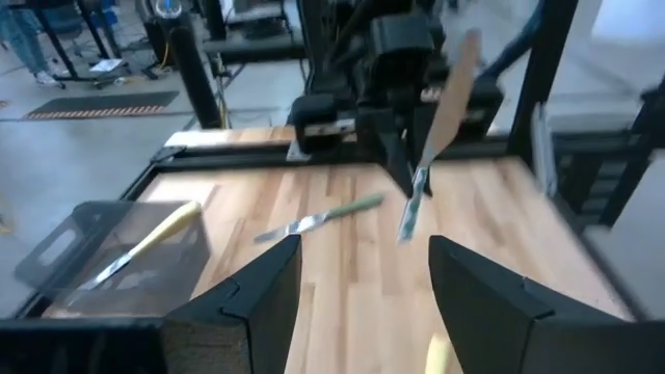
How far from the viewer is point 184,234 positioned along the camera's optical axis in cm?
45.0

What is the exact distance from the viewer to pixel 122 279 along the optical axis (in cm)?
42.4

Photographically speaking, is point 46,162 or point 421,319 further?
point 46,162

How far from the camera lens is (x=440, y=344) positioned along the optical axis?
36.7cm

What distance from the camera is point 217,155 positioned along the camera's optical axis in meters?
0.713

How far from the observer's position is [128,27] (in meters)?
4.321

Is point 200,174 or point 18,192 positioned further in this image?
point 18,192

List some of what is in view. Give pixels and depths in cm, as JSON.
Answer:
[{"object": "held knife", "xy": [416, 197], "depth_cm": 26.5}]

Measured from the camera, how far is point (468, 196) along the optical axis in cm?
56.0

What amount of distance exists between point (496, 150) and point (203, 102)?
174.7cm

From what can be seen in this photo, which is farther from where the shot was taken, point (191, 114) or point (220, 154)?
point (191, 114)

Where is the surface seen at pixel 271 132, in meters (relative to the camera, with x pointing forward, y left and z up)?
(0.772, 0.146, 0.132)

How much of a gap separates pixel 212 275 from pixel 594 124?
2.513 feet

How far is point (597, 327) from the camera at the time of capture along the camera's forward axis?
0.151 ft

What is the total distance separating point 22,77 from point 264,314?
601.9cm

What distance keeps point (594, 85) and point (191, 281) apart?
3495mm

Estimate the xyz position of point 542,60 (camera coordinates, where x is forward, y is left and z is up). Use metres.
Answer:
(0.523, -0.325, 0.203)

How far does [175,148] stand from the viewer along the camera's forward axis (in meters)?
0.734
